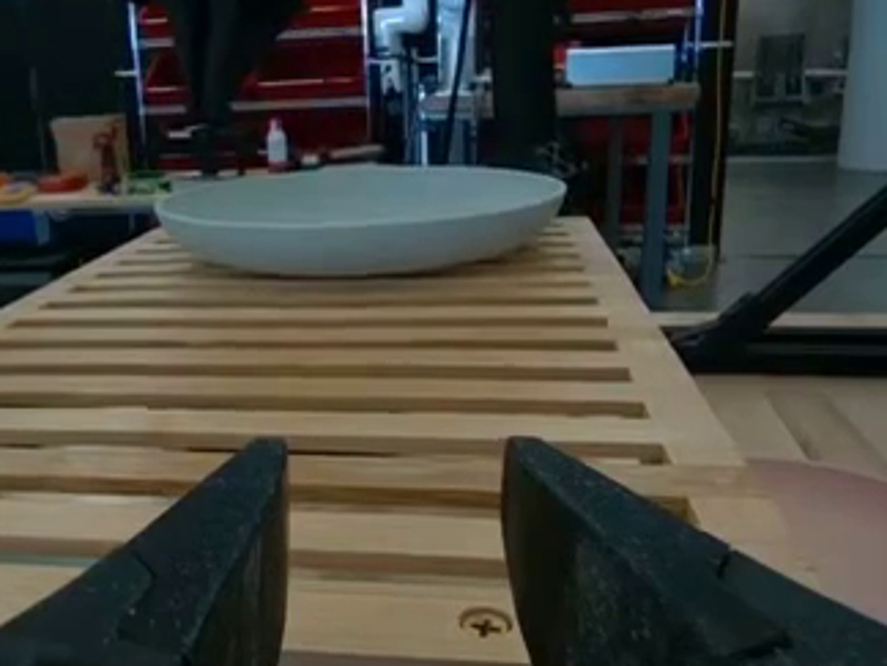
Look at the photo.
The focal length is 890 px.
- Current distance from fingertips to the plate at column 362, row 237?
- About 28.7 cm from the plate at column 362, row 237.
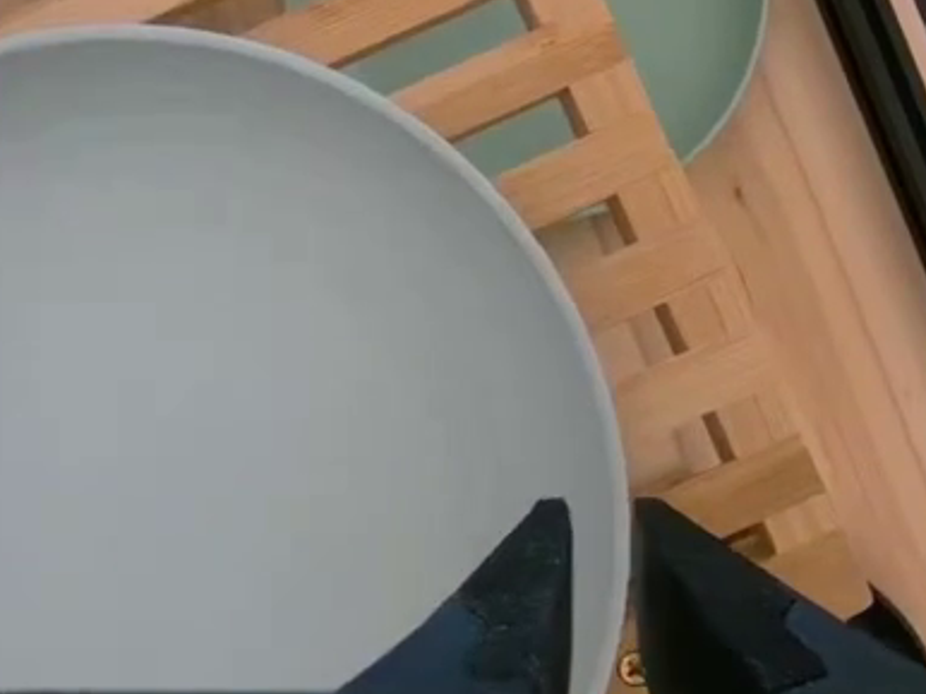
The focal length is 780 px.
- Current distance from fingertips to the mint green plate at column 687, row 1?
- About 29.2 cm from the mint green plate at column 687, row 1.
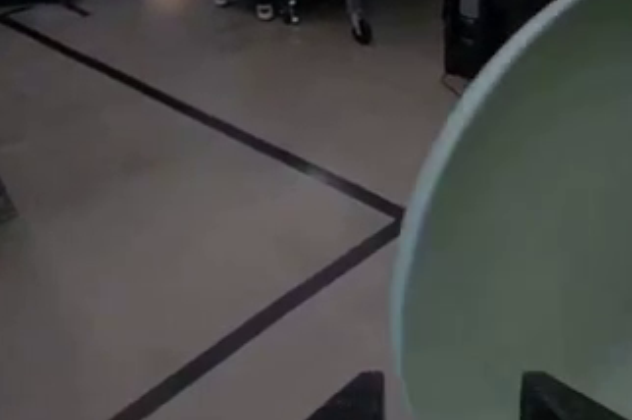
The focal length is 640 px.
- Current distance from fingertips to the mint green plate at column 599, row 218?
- About 15.1 cm from the mint green plate at column 599, row 218.
